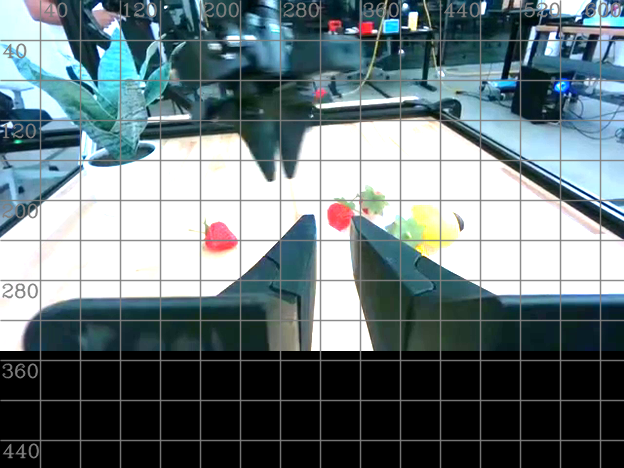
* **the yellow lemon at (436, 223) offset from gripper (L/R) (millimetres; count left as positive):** -114
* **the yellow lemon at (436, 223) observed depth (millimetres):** 316
